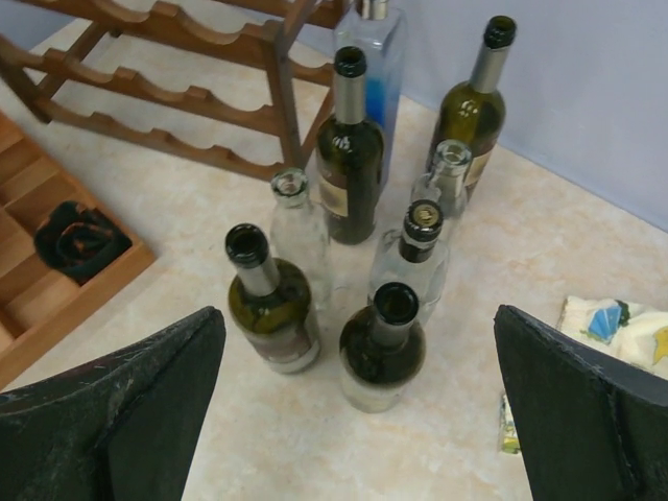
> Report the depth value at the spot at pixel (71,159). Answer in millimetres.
705 mm.
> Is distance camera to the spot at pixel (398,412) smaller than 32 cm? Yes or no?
No.
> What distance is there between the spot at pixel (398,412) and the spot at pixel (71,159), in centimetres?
59.8 cm.
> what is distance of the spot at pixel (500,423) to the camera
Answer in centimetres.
51.8 cm.
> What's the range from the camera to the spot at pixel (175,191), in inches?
26.6 in.
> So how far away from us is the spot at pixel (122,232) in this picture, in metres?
0.591 m.
